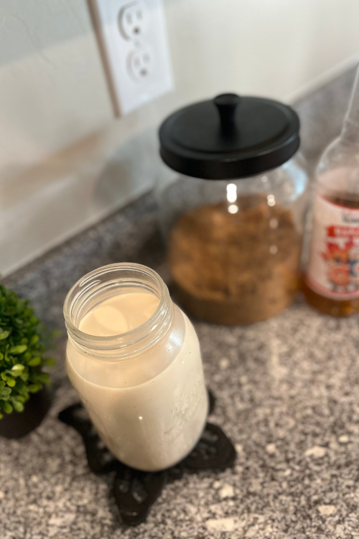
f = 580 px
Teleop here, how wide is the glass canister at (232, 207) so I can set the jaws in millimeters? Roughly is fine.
150 mm

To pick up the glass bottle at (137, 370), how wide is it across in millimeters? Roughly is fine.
97 mm

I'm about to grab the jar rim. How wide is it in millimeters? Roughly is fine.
77 mm

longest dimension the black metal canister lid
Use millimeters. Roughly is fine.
125 mm

